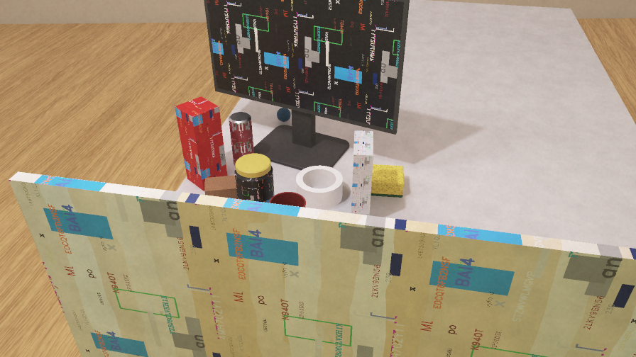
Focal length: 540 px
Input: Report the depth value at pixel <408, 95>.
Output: 1.66 m
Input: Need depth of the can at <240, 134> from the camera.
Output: 1.28 m
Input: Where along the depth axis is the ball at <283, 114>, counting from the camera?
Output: 1.50 m
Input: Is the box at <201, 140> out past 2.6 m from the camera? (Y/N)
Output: N
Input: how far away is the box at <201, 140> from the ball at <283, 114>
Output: 0.36 m
